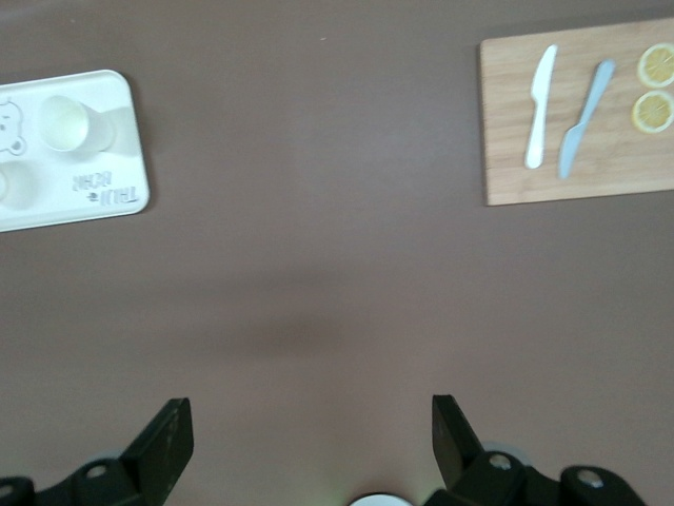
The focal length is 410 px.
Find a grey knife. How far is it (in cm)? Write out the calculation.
Pixel: (574, 134)
Endpoints: (558, 174), (608, 59)
Size in pixels = sqrt((608 - 558)^2 + (174 - 59)^2) = 125 px
Physical size ≈ 17.2 cm
Depth = focal length * physical size / size in pixels = 410 * 17.2 / 125 = 56.4 cm
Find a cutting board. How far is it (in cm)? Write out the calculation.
Pixel: (621, 160)
Endpoints: (573, 29), (587, 196)
Size in pixels = sqrt((587 - 573)^2 + (196 - 29)^2) = 168 px
Physical size ≈ 24.0 cm
Depth = focal length * physical size / size in pixels = 410 * 24.0 / 168 = 58.6 cm
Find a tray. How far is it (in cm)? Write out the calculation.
Pixel: (55, 187)
Endpoints: (56, 77), (76, 220)
Size in pixels = sqrt((76 - 56)^2 + (220 - 77)^2) = 144 px
Physical size ≈ 22.2 cm
Depth = focal length * physical size / size in pixels = 410 * 22.2 / 144 = 63.2 cm
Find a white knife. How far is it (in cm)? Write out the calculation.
Pixel: (543, 73)
Endpoints: (531, 168), (546, 49)
Size in pixels = sqrt((546 - 531)^2 + (168 - 49)^2) = 120 px
Physical size ≈ 17.0 cm
Depth = focal length * physical size / size in pixels = 410 * 17.0 / 120 = 58.1 cm
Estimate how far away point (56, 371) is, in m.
0.70
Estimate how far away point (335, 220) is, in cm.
64.0
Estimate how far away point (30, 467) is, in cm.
72.7
